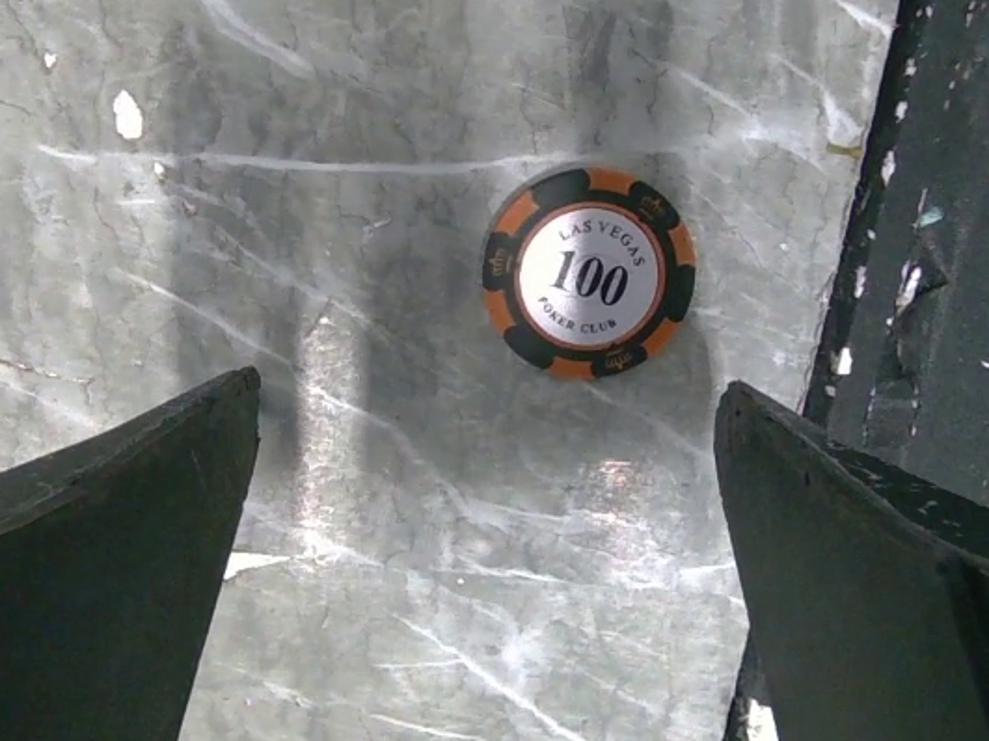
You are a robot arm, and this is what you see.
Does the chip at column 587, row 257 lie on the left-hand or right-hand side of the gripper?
right
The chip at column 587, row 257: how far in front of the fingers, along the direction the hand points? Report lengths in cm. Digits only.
2.1
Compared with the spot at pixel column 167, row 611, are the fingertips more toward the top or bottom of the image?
top
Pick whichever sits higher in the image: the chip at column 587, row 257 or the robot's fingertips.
the chip at column 587, row 257
